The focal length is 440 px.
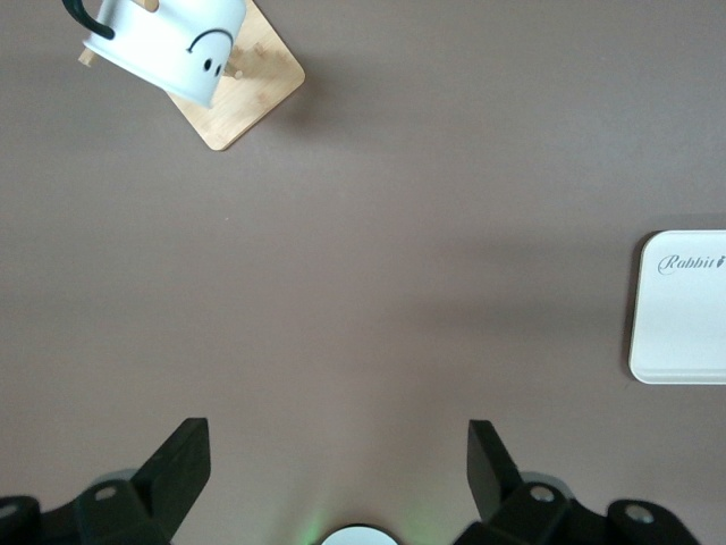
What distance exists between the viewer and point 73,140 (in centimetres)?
60.3

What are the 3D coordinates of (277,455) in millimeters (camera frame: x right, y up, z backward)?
(-140, -280, -687)

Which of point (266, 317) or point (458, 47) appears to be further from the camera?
point (266, 317)

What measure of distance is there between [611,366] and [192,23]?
0.66 meters

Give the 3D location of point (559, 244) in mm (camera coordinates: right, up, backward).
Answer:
(266, 45, -604)

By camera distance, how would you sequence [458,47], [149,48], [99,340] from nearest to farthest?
[149,48]
[458,47]
[99,340]

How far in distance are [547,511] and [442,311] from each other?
53.6cm

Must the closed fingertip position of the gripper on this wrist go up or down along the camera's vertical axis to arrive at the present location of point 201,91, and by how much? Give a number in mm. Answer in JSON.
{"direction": "up", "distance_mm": 196}

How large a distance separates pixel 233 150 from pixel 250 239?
0.401ft

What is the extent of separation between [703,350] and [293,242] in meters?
0.60

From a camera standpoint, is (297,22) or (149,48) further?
(297,22)

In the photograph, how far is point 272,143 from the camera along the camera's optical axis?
0.59 meters

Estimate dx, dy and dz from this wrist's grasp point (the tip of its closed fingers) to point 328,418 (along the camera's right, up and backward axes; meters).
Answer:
(-0.048, -0.153, -0.507)

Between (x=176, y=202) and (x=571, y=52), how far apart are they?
56.1cm

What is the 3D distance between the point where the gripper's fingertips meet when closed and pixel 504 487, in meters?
0.07

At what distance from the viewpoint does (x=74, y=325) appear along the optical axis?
65.7 cm

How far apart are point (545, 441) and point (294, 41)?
670 mm

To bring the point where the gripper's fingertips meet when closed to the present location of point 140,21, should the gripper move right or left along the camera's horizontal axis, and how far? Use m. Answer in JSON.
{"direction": "left", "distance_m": 0.132}

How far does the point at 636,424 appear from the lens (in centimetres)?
65.2

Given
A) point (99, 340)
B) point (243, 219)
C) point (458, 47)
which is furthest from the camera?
point (99, 340)

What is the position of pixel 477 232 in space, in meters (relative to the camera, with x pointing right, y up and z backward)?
(0.152, 0.062, -0.605)

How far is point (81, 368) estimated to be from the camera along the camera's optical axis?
2.201 feet

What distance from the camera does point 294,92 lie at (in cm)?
57.8

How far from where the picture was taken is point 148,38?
0.28 metres

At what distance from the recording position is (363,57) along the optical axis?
1.857ft

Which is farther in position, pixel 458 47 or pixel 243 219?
pixel 243 219

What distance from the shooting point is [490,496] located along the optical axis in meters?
0.12
